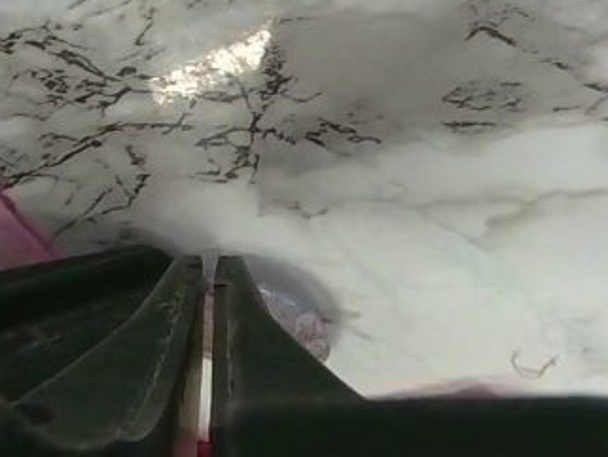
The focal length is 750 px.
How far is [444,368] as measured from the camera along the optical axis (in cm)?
19.3

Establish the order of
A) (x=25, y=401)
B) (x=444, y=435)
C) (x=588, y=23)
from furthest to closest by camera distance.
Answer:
(x=588, y=23), (x=25, y=401), (x=444, y=435)

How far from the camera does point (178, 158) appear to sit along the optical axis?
162mm

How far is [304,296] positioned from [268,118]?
0.173 ft

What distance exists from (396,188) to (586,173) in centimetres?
3.6

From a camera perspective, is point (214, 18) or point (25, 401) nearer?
point (25, 401)

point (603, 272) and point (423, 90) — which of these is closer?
point (423, 90)

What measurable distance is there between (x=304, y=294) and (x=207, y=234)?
29 mm

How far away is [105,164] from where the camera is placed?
16.8 cm

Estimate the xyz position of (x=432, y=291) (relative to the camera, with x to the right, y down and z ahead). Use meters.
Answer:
(0.029, 0.014, 0.176)

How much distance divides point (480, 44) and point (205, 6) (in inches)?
1.97

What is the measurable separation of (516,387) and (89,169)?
0.385 feet

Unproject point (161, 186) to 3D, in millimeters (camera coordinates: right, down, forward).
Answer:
(-33, -10, 169)

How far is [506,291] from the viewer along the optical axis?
17.1 centimetres

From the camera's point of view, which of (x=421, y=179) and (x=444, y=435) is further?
(x=421, y=179)

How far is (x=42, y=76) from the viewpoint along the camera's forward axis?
154 mm

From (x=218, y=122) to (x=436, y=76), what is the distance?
0.045m

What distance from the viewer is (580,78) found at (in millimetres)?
133

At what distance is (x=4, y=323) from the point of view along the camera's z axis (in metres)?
0.154

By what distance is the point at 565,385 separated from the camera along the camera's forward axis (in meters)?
0.189

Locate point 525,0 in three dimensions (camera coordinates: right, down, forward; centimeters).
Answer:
(3.7, -3.8, 12.5)

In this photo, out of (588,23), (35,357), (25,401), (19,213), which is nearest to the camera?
(25,401)

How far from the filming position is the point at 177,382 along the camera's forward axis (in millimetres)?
86
